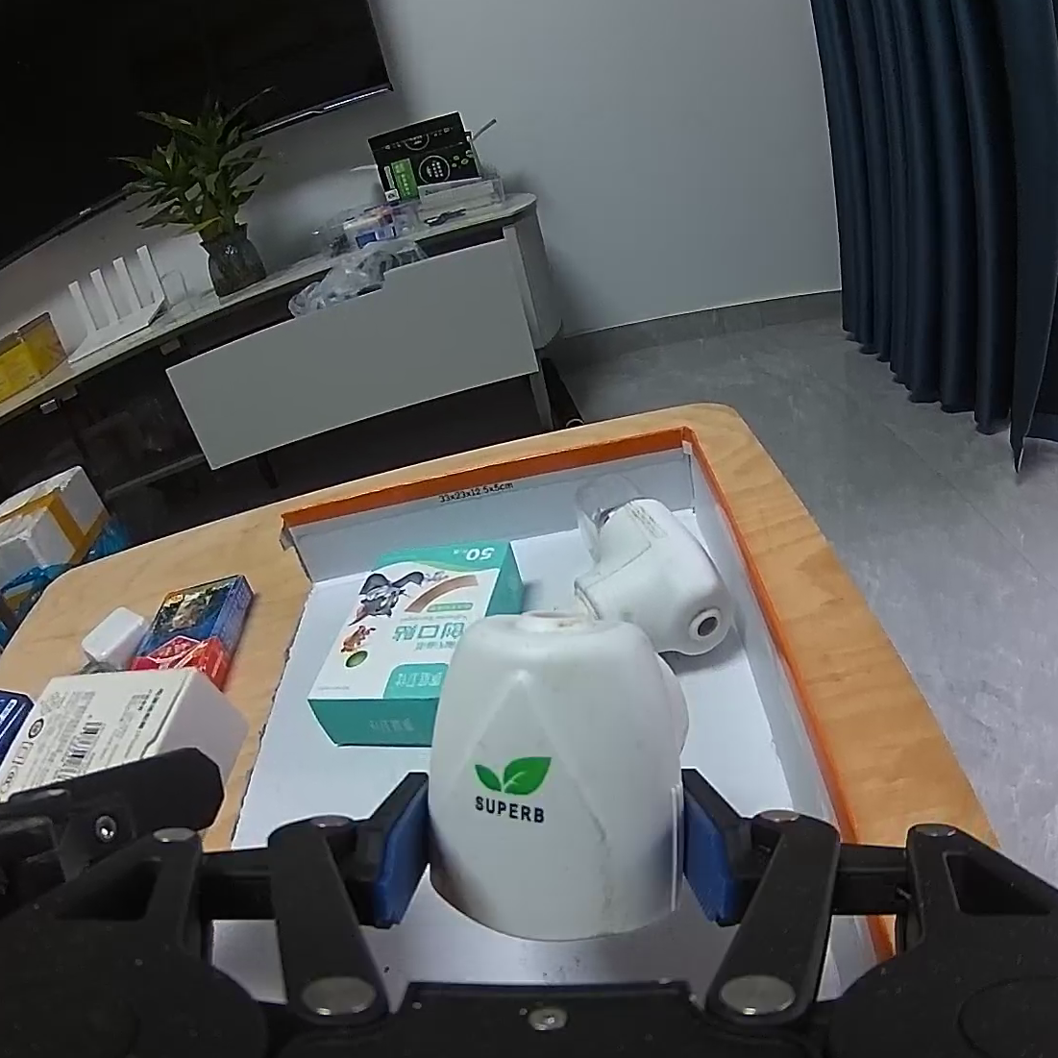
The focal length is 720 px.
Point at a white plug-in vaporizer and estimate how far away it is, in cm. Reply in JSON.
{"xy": [654, 576], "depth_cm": 26.9}
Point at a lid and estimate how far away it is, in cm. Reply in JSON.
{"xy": [784, 653], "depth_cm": 23.0}
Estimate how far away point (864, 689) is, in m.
0.26
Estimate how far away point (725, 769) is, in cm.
25.0
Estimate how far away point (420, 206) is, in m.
1.18
